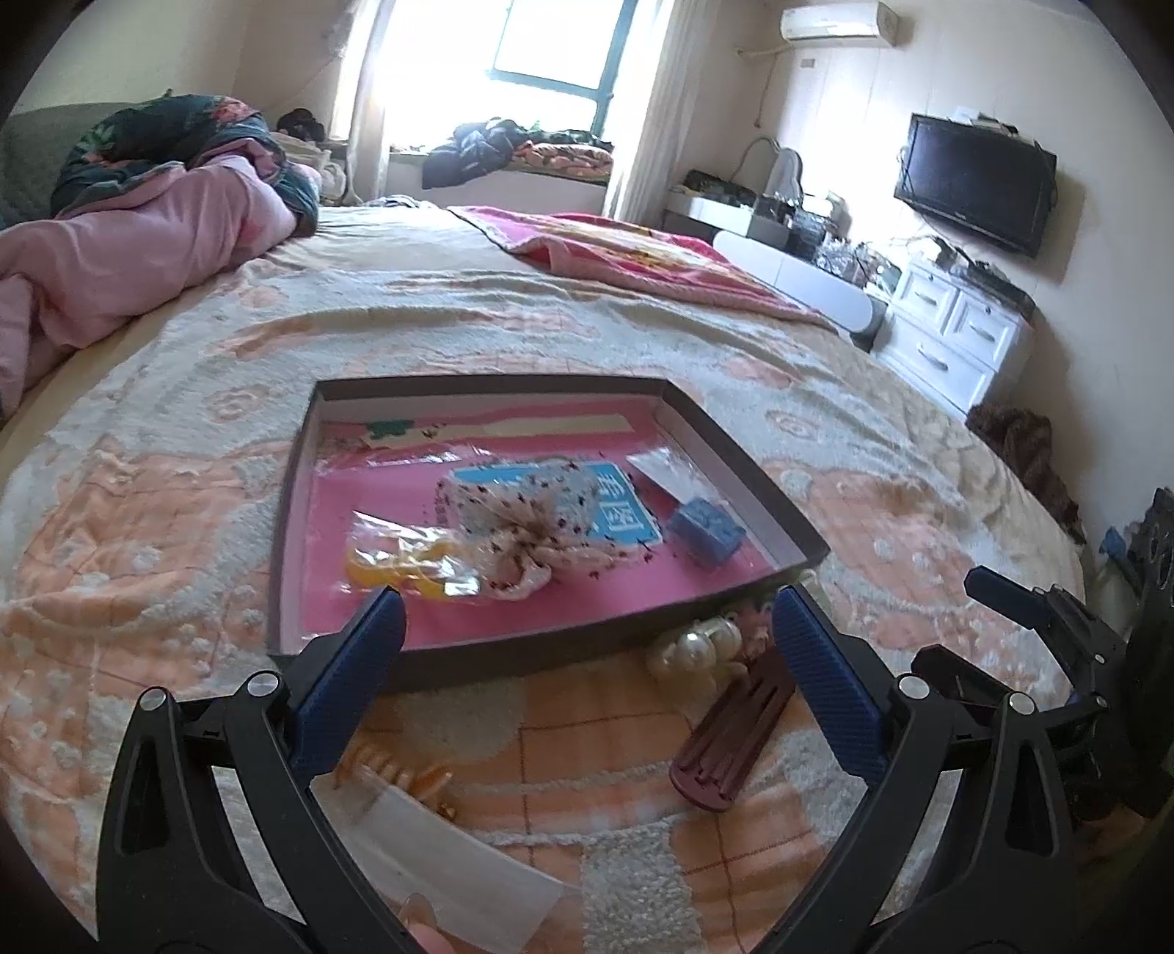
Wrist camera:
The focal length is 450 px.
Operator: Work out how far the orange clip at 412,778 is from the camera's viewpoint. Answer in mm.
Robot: Approximately 126 mm.
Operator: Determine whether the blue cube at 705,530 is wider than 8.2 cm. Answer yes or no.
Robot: No.
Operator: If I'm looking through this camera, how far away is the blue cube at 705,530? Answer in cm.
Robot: Approximately 26.4 cm.
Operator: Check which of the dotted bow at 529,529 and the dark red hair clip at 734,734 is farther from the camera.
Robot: The dotted bow.
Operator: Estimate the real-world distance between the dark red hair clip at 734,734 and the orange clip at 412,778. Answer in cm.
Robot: Approximately 13.6 cm.
